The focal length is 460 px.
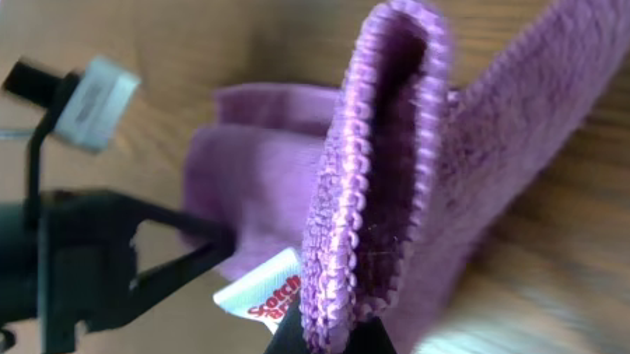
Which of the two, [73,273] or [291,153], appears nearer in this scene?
[73,273]

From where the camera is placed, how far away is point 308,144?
233 mm

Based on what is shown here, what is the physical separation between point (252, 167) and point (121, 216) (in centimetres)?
7.1

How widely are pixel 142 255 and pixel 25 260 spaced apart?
141 mm

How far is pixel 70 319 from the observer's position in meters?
0.201

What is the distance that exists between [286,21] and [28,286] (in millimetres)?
198

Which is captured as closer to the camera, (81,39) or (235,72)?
(235,72)

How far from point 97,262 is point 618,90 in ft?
0.751

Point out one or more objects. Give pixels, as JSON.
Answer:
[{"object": "small white label", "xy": [259, 297]}]

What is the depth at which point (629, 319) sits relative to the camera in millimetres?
156

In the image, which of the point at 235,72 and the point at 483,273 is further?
the point at 235,72

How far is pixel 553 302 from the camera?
0.560 feet

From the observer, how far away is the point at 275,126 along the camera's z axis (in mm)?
266

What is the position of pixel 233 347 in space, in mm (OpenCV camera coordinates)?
(-48, 99, 271)

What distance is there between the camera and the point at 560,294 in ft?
0.557

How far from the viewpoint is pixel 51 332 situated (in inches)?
7.66

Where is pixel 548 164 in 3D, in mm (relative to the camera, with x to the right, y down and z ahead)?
(93, -5, 178)

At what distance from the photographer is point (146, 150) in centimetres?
36.1
